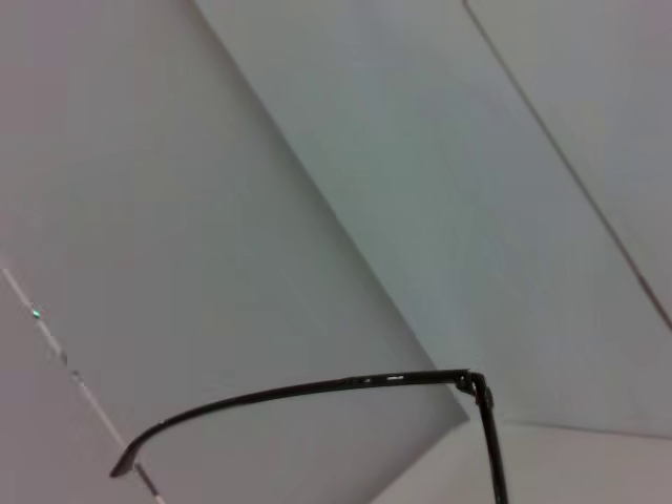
The depth of the spot at pixel <87, 431> is 69.2 cm.
Of the spot at pixel <328, 380> and the spot at pixel <32, 214>, nearest the camera position is the spot at pixel <32, 214>.
The range from the camera to the spot at pixel <186, 333> is 75.0 cm.
Taking depth into account, the spot at pixel <32, 214> and the spot at pixel <87, 431> are 24.2 cm apart.
Along the camera's viewing axis, the spot at pixel <366, 172> is 76.6 cm out.
The picture puts the spot at pixel <255, 436> at a depth of 76.5 cm.
